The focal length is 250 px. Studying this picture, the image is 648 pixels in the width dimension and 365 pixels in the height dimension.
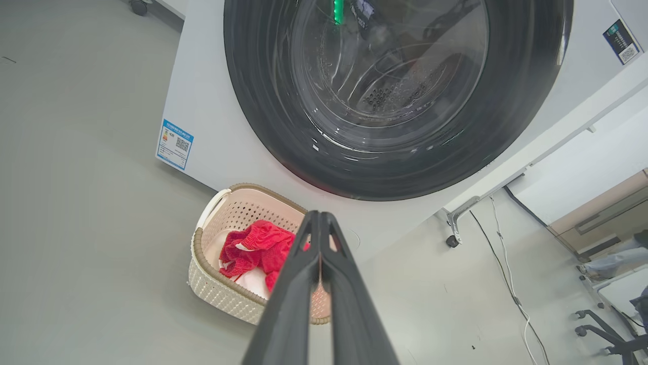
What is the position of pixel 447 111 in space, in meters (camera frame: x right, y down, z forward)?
(0.207, -0.144, 0.411)

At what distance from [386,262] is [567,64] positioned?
67.3cm

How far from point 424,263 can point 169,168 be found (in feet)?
3.066

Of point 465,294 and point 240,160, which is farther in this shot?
point 465,294

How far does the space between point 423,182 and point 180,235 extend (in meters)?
0.490

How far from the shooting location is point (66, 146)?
47.7cm

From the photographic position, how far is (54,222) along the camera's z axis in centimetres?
39.1

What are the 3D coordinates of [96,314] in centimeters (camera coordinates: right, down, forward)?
(-34.3, 17.5, 35.5)

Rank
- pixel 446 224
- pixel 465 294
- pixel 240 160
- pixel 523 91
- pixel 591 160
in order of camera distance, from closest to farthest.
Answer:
pixel 523 91
pixel 240 160
pixel 465 294
pixel 446 224
pixel 591 160

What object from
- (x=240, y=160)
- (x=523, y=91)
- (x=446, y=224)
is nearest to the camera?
(x=523, y=91)

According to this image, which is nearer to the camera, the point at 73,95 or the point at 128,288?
the point at 128,288

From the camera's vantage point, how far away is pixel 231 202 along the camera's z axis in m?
0.491

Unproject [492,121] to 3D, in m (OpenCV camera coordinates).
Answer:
(0.256, -0.115, 0.370)

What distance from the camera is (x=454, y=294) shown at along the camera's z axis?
967 mm

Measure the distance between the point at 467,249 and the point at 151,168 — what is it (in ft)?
4.744

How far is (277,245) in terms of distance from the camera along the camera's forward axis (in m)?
0.454

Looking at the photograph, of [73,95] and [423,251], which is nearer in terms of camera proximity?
[73,95]

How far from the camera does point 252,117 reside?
418 mm

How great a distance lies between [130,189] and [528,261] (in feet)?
8.042

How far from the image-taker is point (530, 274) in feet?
5.545

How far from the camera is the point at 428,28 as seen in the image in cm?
36.4

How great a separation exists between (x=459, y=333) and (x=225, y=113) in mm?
970

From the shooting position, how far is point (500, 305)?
3.764ft
